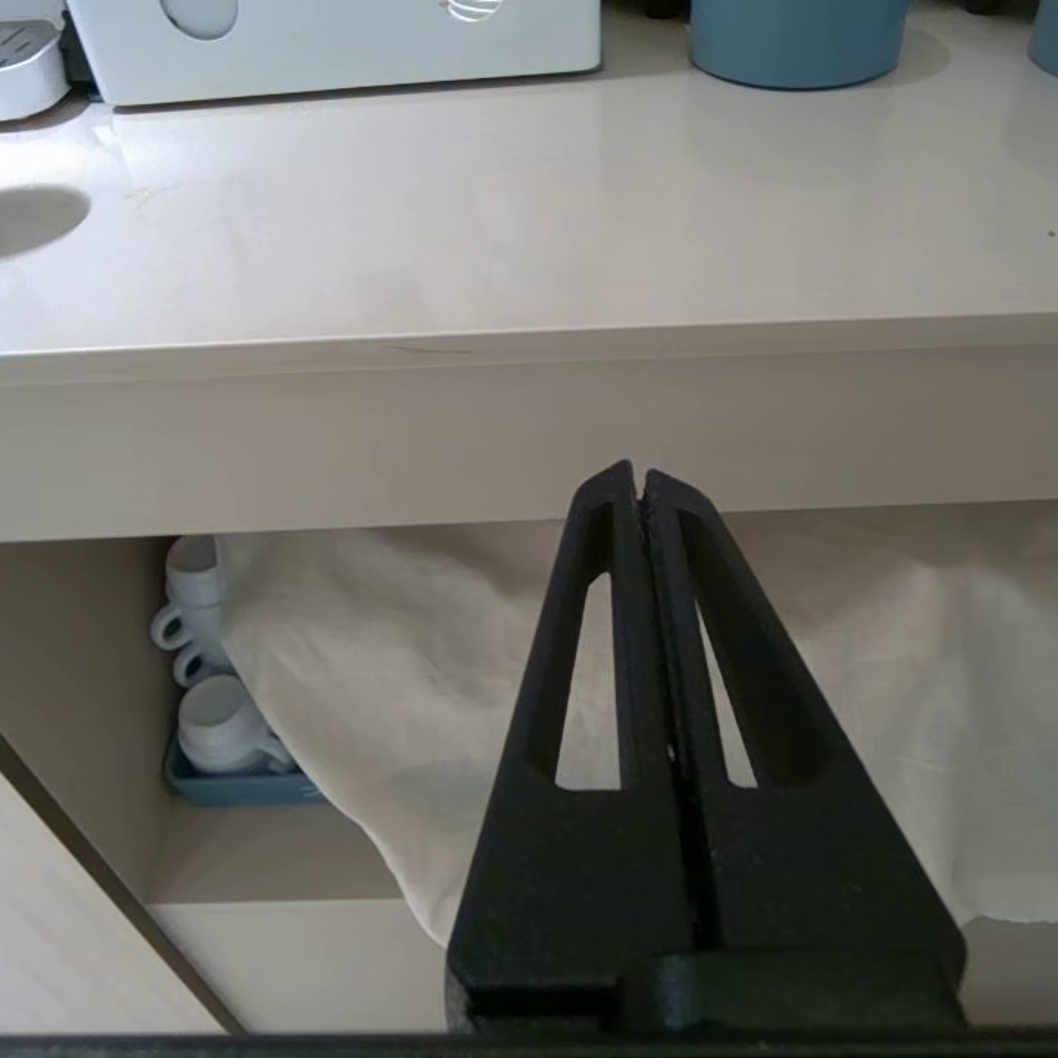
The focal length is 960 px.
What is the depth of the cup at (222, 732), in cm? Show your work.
Physical span ≈ 7.8 cm
Edge pixels: (192, 686), (247, 770)
Apparent span = sqrt((247 - 192)^2 + (770 - 686)^2) = 100 px
Depth = focal length * physical span / apparent span = 960 * 7.8 / 100 = 74.9 cm
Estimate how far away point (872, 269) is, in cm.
37.7
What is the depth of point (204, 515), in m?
0.423
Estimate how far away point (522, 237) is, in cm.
40.6
